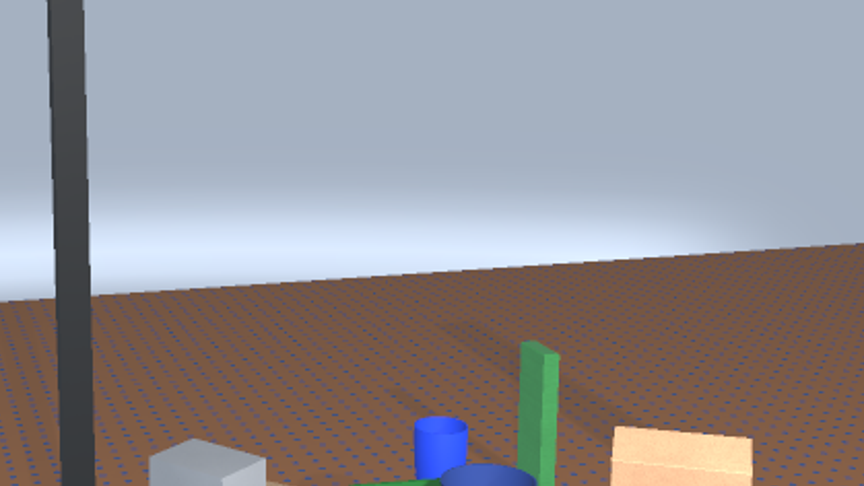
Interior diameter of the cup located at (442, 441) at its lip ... 5 cm
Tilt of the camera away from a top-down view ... 78°
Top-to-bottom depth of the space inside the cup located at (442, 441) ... 6 cm
